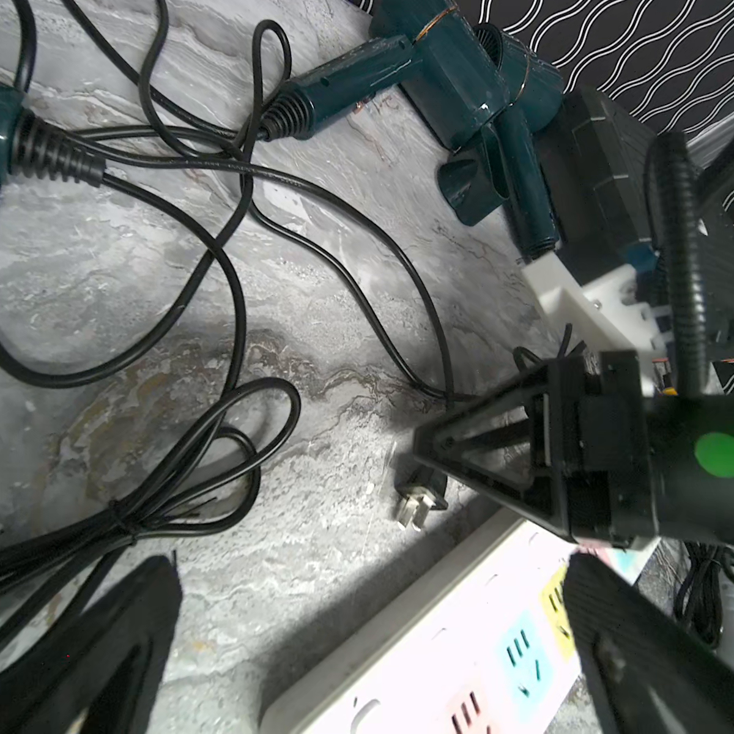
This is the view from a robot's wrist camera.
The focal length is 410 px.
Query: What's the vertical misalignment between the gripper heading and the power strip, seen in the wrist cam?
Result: down: 10.8 cm
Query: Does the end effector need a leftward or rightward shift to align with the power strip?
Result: right
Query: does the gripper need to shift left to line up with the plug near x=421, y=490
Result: no
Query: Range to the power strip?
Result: 18.0 cm
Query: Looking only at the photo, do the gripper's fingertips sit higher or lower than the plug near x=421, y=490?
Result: lower
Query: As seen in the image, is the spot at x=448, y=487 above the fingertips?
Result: yes
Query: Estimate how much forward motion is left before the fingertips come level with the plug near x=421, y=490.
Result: 10.4 cm
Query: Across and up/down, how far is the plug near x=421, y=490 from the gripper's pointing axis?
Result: right: 2.6 cm, down: 7.8 cm
